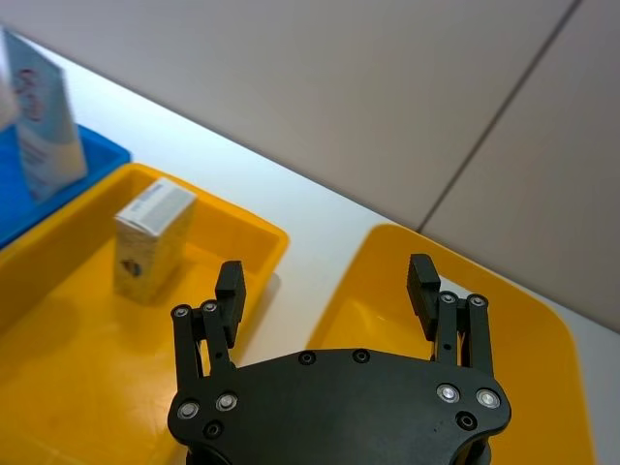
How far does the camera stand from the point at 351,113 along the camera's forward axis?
0.506m

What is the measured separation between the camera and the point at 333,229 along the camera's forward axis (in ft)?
1.676

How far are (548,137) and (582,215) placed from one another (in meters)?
0.112

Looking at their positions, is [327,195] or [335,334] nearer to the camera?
[335,334]

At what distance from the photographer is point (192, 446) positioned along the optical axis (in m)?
0.100

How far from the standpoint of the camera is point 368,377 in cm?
11.0

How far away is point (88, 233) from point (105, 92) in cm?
32.5

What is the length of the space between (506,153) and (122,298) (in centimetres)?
44.7

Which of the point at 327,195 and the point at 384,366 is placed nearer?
the point at 384,366

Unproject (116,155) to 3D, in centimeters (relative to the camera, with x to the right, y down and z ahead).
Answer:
(-19.5, -7.6, 37.8)

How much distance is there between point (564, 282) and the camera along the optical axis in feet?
1.700

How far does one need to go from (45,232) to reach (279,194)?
0.288 meters

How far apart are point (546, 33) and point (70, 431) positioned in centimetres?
53.6

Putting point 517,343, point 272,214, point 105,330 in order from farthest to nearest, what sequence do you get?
point 272,214, point 517,343, point 105,330

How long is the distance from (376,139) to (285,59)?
160 mm

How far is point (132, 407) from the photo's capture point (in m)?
0.286

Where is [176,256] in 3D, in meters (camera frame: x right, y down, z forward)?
(-0.126, 0.023, 0.354)

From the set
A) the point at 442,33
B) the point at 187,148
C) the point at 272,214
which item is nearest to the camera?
the point at 442,33

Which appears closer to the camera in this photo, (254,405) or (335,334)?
(254,405)

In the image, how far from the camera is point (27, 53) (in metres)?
0.252

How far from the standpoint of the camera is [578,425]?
0.276m

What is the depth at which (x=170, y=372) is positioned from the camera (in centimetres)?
31.1

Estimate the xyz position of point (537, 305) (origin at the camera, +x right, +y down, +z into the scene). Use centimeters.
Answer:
(19.8, 6.5, 33.2)
